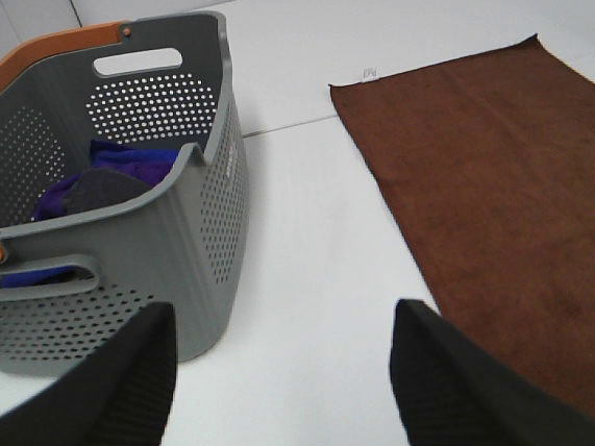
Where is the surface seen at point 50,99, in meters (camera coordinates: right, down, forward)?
(-0.300, -0.150, 0.614)

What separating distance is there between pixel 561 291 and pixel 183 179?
342mm

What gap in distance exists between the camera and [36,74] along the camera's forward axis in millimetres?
594

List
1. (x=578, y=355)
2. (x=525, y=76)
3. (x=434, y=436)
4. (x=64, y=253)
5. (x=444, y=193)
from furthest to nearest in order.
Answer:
1. (x=525, y=76)
2. (x=444, y=193)
3. (x=578, y=355)
4. (x=64, y=253)
5. (x=434, y=436)

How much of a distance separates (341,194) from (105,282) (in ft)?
1.007

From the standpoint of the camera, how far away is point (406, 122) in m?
0.693

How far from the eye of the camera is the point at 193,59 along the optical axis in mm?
612

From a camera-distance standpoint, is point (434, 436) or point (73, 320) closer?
point (434, 436)

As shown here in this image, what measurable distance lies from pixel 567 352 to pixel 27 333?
431mm

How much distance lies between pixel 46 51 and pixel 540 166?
0.583 m

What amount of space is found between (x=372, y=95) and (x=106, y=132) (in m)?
0.378

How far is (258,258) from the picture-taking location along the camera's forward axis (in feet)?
1.787

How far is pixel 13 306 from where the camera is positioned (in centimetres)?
38.6

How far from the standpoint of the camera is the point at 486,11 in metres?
0.901

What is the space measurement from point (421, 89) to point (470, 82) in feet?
0.224

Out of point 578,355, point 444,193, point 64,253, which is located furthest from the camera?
point 444,193

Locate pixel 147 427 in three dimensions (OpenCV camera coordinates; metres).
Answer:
(-0.029, 0.039, 0.100)

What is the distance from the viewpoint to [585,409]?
392mm

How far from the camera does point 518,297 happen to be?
46.9 centimetres

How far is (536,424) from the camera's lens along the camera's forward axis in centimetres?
7.3

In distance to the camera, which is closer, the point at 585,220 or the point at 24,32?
the point at 585,220

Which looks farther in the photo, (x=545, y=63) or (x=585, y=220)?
(x=545, y=63)

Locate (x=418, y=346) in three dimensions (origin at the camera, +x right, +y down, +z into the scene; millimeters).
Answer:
(24, 24, 104)
